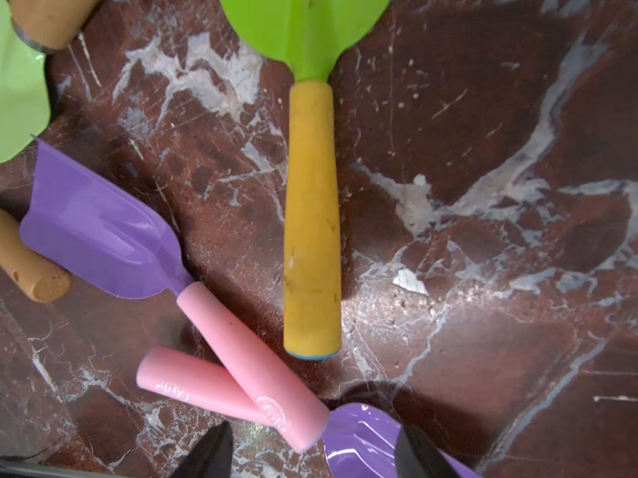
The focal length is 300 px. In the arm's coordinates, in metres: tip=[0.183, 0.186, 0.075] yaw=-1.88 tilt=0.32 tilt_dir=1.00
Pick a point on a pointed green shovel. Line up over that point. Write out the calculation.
Pointed green shovel: pixel (300, 32)
Where the gripper would land: (355, 321)
Offset right in the picture ≈ -0.027 m
Offset up in the picture ≈ 0.118 m
Picture right, in the arm's axes = (cos(yaw), sin(yaw)) = (cos(-1.88), sin(-1.88)) = (-0.304, -0.953)
Picture up, in the arm's axes = (-sin(yaw), cos(yaw)) = (0.953, -0.304)
Move = offset right × picture right + offset up × picture up = -0.027 × (-0.304, -0.953) + 0.118 × (0.953, -0.304) = (0.121, -0.010) m
Target = tip + move = (0.183, 0.186) + (0.121, -0.010) = (0.304, 0.176) m
Distance to move = √(0.121² + (-0.010)²) = 0.121 m
Lined up already (within 0.02 m)? 0.121 ≥ 0.02, so no
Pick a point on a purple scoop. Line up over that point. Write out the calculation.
Purple scoop: pixel (87, 224)
Where the gripper would land: (355, 321)
Offset right in the picture ≈ -0.149 m
Offset up in the picture ≈ 0.040 m
Picture right, in the arm's axes = (cos(yaw), sin(yaw)) = (cos(-1.88), sin(-1.88)) = (-0.304, -0.953)
Picture up, in the arm's axes = (-sin(yaw), cos(yaw)) = (0.953, -0.304)
Move = offset right × picture right + offset up × picture up = -0.149 × (-0.304, -0.953) + 0.040 × (0.953, -0.304) = (0.083, 0.130) m
Target = tip + move = (0.183, 0.186) + (0.083, 0.130) = (0.266, 0.316) m
Distance to move = √(0.083² + 0.130²) = 0.154 m
Lined up already (within 0.02 m)? 0.154 ≥ 0.02, so no
